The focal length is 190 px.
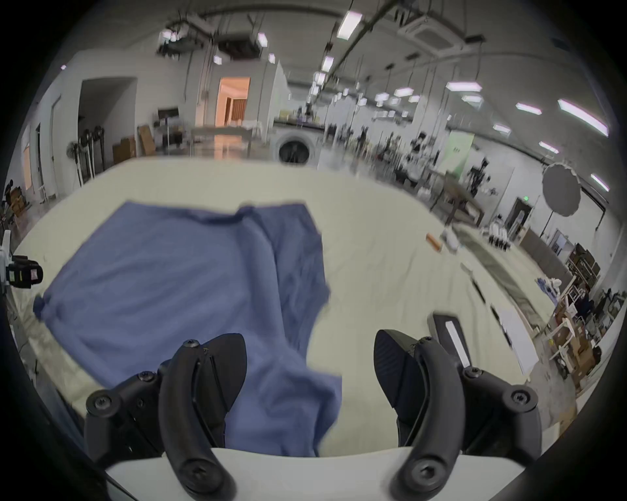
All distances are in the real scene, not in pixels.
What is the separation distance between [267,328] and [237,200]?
1.360ft

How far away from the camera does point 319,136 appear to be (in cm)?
182.2

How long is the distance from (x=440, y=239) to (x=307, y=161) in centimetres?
179.6

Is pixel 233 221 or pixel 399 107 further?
pixel 399 107

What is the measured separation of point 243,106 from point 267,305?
24.691 ft

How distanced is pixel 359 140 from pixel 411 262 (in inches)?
311.77

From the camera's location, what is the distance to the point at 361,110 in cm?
592.5

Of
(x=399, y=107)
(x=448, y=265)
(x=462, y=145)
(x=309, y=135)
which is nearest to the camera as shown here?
(x=448, y=265)

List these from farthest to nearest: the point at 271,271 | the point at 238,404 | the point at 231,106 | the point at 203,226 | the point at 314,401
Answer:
the point at 231,106
the point at 203,226
the point at 271,271
the point at 314,401
the point at 238,404

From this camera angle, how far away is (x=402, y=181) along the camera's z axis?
4302mm

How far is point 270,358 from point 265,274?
14.2 cm

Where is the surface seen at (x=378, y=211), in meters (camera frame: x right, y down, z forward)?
(0.244, -0.151, 0.665)

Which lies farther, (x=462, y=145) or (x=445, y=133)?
(x=445, y=133)

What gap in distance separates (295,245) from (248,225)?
114 millimetres

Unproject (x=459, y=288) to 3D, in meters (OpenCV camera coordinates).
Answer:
(0.397, 0.101, 0.396)

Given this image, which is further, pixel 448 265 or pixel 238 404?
pixel 448 265

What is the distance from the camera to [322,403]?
17.1 centimetres

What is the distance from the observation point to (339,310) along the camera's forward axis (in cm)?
29.1

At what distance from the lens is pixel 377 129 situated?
21.093 feet

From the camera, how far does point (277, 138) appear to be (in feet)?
5.868

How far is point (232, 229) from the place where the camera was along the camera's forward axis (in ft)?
1.281

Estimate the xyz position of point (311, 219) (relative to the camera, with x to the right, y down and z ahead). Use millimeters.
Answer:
(-5, -76, 444)

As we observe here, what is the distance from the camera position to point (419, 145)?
12.323ft
